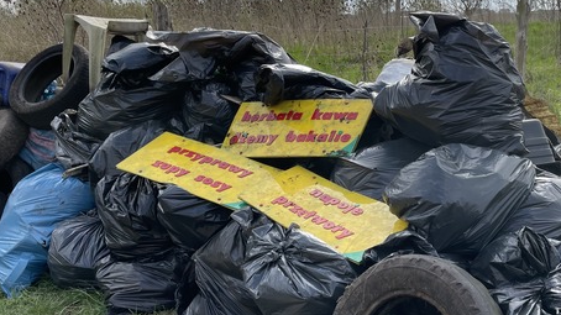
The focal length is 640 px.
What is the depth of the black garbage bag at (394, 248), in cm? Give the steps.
Endpoints: (355, 264), (433, 246)
Real span ≈ 33.3 cm
Span in the image = √((433 - 355)² + (264 - 246)²) = 80 px
Distance from the camera = focal length · real span / span in the image = 640 · 33.3 / 80 = 266.4 cm
